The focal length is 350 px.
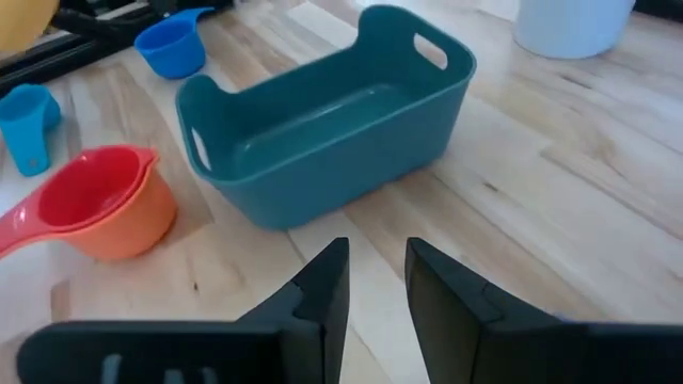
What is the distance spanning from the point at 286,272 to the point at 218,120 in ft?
0.48

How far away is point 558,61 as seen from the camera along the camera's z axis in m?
0.35

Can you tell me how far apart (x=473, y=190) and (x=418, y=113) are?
8.3 cm

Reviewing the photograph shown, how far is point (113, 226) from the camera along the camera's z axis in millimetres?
237

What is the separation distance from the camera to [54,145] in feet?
1.27

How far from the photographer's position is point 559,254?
0.739 ft

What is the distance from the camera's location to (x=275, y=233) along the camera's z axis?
0.27 metres

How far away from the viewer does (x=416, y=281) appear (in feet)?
0.30

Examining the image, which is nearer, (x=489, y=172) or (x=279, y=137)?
(x=489, y=172)

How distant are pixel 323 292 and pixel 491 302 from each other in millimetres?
32

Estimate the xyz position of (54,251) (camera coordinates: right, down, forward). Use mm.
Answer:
(-245, 48, 290)

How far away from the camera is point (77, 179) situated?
261 millimetres

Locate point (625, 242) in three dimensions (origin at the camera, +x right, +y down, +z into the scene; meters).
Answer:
(0.182, 0.032, 0.224)

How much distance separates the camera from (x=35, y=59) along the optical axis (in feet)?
1.66

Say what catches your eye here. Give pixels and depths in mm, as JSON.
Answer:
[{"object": "blue cup", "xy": [171, 43], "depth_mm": 443}]

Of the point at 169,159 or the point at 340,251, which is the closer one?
the point at 340,251

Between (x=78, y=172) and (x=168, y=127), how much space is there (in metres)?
0.13

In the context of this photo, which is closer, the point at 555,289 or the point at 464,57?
the point at 555,289
